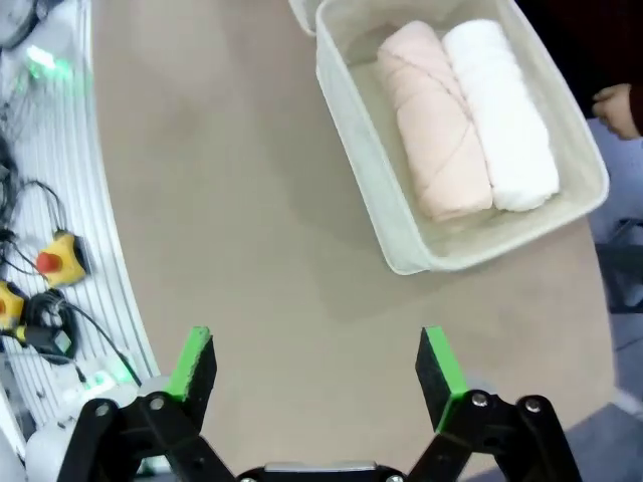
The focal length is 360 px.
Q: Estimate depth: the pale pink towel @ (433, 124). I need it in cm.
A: 34.0 centimetres
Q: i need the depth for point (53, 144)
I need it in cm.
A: 59.9 centimetres
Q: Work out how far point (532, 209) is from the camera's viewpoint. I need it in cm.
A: 33.6 centimetres
